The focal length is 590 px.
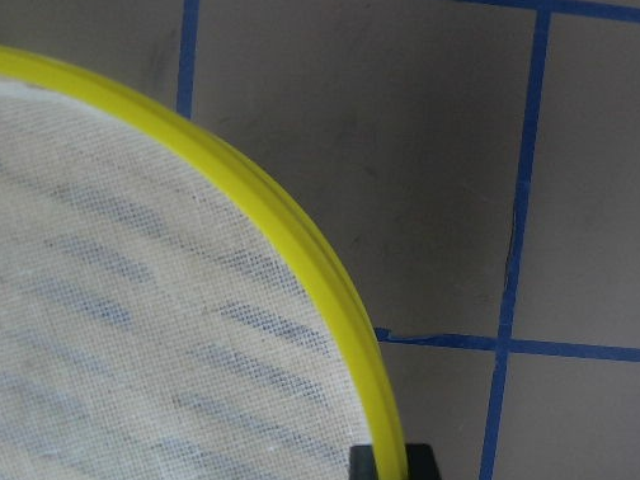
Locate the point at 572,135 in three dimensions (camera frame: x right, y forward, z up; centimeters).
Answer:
(17.4, 40.0, 7.3)

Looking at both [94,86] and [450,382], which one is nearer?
[94,86]

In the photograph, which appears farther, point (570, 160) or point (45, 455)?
point (570, 160)

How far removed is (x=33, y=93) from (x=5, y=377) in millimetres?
83

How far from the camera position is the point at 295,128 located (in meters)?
0.399

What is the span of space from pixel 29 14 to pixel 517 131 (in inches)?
13.01

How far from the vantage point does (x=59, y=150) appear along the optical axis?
157 millimetres

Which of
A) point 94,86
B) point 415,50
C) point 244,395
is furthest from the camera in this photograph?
point 415,50

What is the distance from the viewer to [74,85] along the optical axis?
13.1cm

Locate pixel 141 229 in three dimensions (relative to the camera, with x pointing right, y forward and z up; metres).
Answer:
(-0.047, 0.159, 0.003)

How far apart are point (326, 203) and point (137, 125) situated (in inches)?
10.94

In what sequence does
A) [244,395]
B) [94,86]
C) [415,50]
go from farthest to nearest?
1. [415,50]
2. [244,395]
3. [94,86]

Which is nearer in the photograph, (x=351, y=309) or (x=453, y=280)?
(x=351, y=309)

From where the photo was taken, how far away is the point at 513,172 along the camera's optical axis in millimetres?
403

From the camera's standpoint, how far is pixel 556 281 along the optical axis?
41.0 centimetres

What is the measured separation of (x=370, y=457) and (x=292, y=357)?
0.107 ft

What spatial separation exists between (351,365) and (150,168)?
0.237 ft

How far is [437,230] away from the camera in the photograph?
1.332 feet

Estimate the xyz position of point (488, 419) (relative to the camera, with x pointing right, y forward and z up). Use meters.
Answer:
(0.123, 0.418, -0.131)

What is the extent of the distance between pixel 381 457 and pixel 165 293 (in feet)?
0.239

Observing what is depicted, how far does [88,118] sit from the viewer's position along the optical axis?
0.153 m

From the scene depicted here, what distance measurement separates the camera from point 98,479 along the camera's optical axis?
17.4cm

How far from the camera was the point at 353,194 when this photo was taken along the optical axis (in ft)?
1.324
